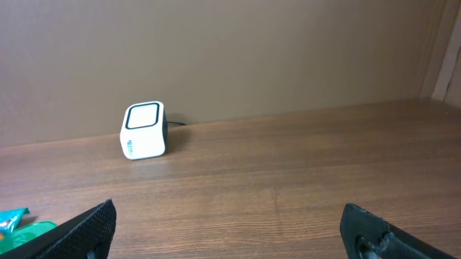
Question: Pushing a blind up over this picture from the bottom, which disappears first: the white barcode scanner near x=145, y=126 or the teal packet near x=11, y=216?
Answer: the teal packet

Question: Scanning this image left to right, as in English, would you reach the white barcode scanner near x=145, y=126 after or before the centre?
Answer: before

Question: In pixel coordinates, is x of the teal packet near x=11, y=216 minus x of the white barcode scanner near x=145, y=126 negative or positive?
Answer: negative

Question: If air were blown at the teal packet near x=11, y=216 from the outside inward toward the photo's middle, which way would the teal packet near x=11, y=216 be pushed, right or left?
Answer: right

